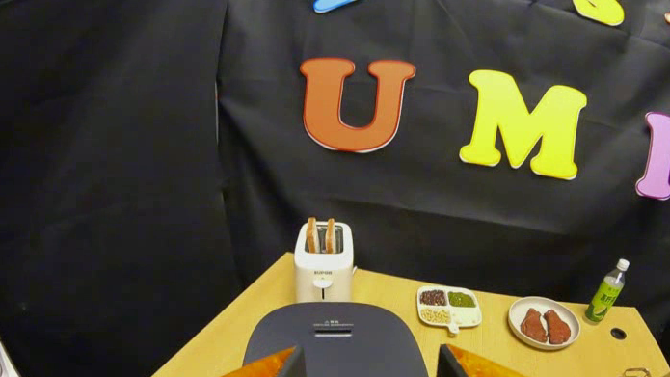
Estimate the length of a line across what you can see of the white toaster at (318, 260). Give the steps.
Real size ~ 11.4 cm
Edge pixels: (294, 260), (354, 260)
Size in the image = 354 - 294 = 60 px
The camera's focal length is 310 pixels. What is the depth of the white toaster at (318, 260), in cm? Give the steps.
Distance from the camera = focal length * real size / size in the image = 310 * 11.4 / 60 = 58.9 cm
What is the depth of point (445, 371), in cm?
12.5
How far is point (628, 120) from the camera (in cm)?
62.5
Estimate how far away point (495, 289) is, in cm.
88.1
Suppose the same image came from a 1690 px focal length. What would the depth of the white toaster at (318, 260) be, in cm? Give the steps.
Distance from the camera = focal length * real size / size in the image = 1690 * 11.4 / 60 = 321.1 cm
